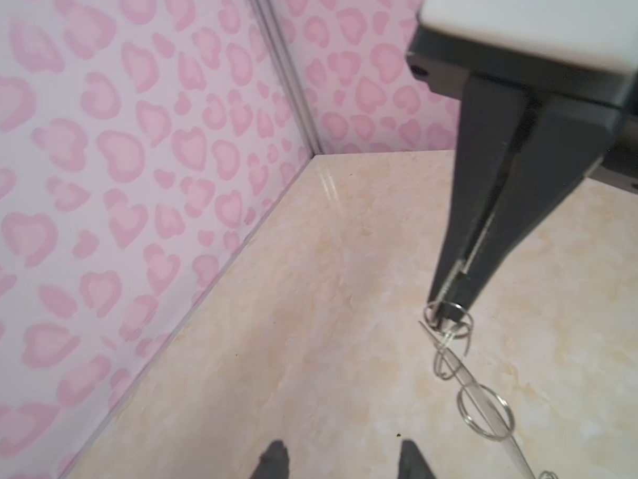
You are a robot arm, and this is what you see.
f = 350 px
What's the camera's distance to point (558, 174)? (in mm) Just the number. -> 104
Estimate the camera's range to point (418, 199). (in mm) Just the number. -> 632
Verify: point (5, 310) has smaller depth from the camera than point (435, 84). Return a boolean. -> false
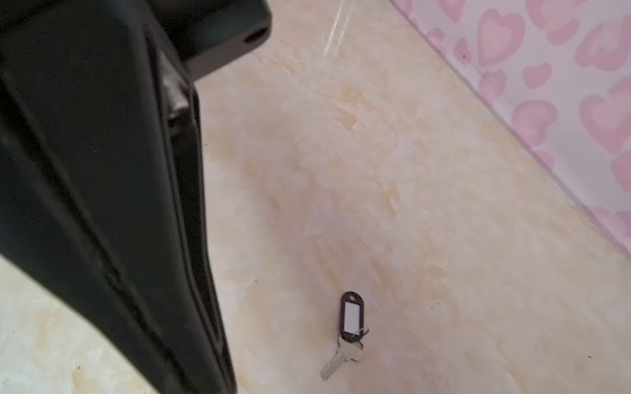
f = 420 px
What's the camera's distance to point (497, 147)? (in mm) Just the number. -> 627
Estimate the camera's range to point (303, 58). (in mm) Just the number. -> 624
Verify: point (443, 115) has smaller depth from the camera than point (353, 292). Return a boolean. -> false
